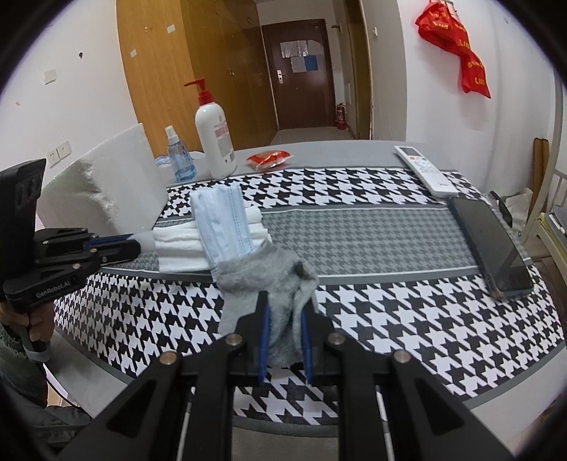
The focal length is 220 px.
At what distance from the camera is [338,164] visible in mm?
364

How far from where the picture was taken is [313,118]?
3.312 m

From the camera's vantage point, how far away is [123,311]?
0.187 m

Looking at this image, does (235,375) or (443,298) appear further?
(443,298)

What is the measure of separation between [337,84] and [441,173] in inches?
142.66

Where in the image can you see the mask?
(223, 223)

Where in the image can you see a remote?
(426, 170)

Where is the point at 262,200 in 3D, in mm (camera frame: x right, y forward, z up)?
(-31, 308, 59)

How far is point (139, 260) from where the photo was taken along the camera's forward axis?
0.250m

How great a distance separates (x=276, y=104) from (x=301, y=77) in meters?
0.665

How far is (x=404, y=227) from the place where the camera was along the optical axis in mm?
222

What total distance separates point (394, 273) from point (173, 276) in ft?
0.752

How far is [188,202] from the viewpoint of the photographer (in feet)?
1.132

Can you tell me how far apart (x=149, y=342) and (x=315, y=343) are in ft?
0.550

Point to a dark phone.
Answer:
(492,244)

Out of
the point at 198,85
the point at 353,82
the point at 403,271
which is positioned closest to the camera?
the point at 403,271

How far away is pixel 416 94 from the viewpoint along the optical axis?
0.840 m

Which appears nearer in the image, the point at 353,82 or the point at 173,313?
the point at 173,313

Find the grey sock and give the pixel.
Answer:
[262,279]

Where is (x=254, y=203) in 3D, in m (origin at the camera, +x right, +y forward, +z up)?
(-0.041, 0.303, 0.053)

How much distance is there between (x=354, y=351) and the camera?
0.070 meters
